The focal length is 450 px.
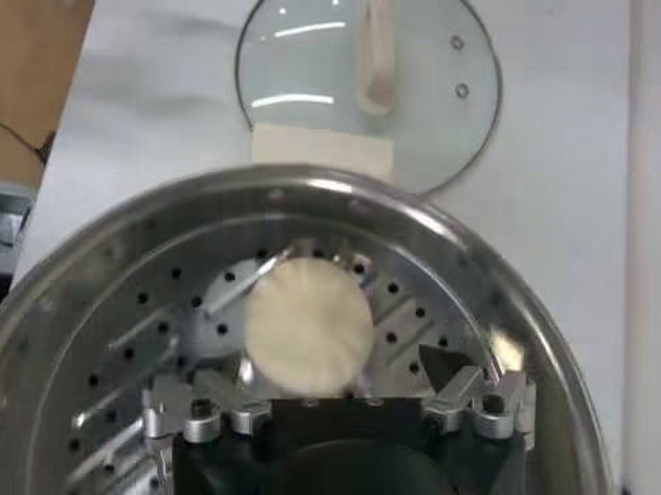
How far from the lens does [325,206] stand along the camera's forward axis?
9.86 inches

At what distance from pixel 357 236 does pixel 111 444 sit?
7.49 inches

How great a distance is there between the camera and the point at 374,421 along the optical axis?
154mm

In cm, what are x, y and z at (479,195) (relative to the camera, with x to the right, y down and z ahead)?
(15.3, -5.3, 46.2)

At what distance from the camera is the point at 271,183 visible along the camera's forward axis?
0.734 feet

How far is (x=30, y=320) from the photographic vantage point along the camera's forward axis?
20.4 cm

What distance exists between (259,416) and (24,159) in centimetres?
130.9

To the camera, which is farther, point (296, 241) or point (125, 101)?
point (125, 101)

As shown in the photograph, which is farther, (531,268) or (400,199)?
(531,268)

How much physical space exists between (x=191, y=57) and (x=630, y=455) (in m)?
0.579

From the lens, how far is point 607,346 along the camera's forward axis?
44.3cm

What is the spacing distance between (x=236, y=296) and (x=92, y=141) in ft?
0.908

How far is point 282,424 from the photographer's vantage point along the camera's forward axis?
0.496 ft

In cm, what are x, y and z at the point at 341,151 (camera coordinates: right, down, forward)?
(0.6, -5.3, 24.9)

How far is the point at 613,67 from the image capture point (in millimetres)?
509

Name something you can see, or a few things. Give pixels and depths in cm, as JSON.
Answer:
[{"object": "bun", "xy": [306, 336], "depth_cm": 22.5}]

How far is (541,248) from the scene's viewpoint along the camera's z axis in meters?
0.457

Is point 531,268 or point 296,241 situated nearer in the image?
point 296,241
